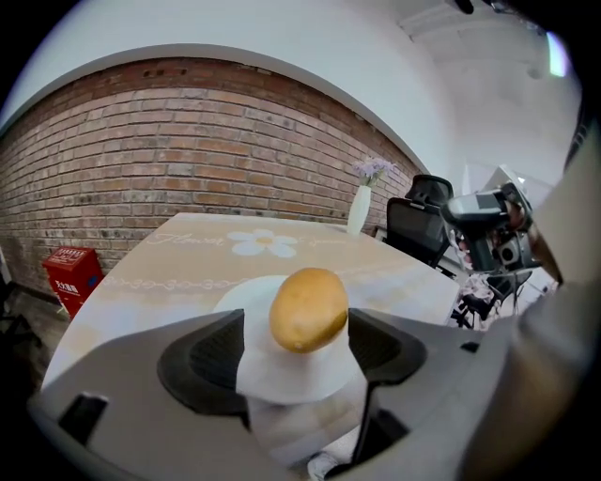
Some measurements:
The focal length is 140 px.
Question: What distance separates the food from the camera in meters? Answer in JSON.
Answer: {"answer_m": 0.079}

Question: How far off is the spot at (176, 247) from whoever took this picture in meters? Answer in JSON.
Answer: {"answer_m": 0.229}

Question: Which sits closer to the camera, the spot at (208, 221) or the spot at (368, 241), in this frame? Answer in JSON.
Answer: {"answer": "spot at (208, 221)"}

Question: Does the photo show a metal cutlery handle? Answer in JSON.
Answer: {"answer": false}

